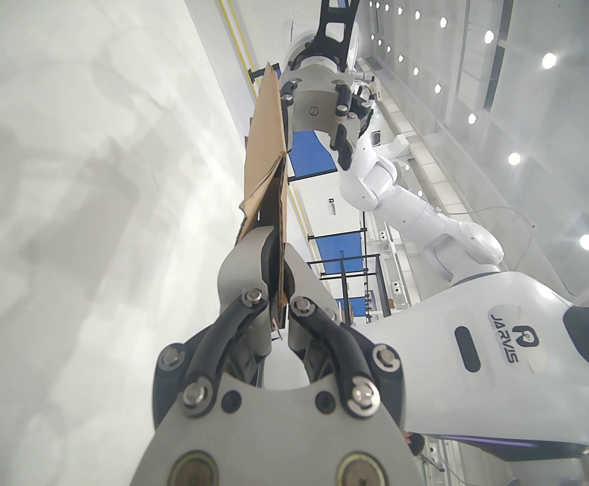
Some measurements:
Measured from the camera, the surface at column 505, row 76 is 287.8 cm away.
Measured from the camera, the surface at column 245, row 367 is 8.5 cm away.
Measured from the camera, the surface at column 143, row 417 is 22.3 cm away.
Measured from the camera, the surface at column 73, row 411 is 16.2 cm away.
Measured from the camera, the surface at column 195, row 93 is 39.5 cm away.
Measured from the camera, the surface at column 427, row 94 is 474.7 cm away.
